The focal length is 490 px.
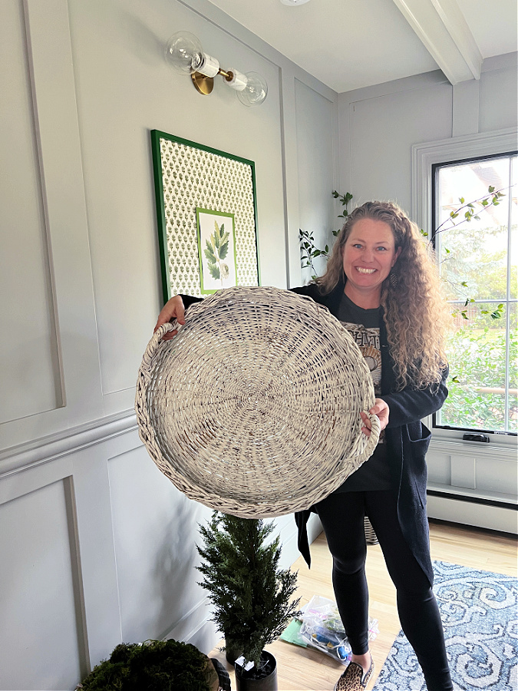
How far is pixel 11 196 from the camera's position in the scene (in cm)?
120

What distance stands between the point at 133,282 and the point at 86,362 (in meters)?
0.32

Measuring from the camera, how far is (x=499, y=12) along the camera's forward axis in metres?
2.02

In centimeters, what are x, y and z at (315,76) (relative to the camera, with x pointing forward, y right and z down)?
(259, 30, -142)

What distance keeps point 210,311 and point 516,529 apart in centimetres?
221

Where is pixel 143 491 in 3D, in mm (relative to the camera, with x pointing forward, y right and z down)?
(1609, -378, 480)

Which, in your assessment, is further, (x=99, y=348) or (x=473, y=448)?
(x=473, y=448)

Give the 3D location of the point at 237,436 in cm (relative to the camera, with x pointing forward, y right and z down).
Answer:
(122, -5, 23)

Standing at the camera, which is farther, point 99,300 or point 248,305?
point 99,300

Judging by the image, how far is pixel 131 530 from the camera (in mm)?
1555

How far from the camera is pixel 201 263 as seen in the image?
5.98 feet

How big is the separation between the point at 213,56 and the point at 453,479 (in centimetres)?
241

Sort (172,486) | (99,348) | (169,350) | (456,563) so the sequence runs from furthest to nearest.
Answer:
(456,563)
(172,486)
(99,348)
(169,350)

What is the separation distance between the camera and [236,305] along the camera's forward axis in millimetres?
1192

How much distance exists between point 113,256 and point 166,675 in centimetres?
118

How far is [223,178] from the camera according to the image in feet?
6.34

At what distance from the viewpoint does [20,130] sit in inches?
47.9

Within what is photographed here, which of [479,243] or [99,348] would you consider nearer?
[99,348]

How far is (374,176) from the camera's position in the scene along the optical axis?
2.84 m

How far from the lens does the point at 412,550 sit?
1.44 metres

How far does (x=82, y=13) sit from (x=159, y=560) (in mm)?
1685

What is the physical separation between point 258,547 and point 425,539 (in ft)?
1.80

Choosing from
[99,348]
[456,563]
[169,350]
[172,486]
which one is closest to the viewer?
[169,350]
